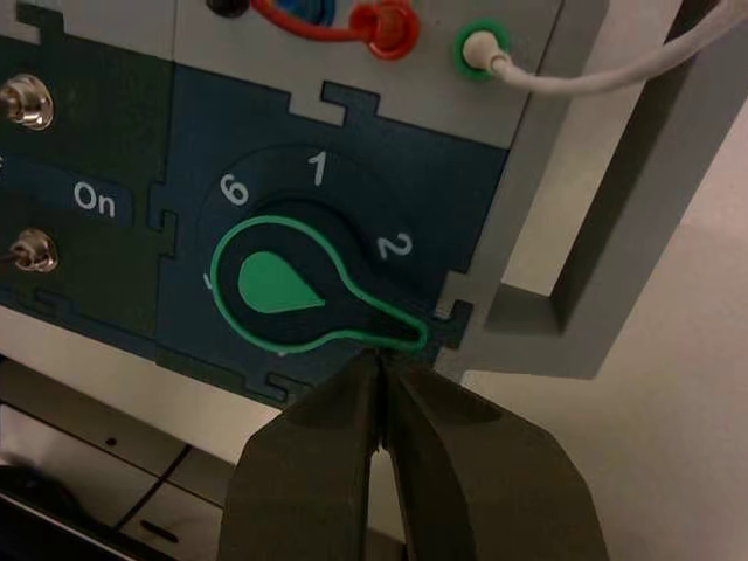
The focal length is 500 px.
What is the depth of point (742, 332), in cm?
21.3
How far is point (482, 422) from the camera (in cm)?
8.8
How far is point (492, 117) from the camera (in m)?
0.128
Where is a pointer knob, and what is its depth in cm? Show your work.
Position in the image: (285, 288)
Edges: (256, 345), (363, 259)
Size in pixels = sqrt((363 - 256)**2 + (345 - 259)**2) = 137 px
Real size ~ 4.1 cm
Distance = focal length * real size / size in pixels = 500 * 4.1 / 137 = 15.0 cm
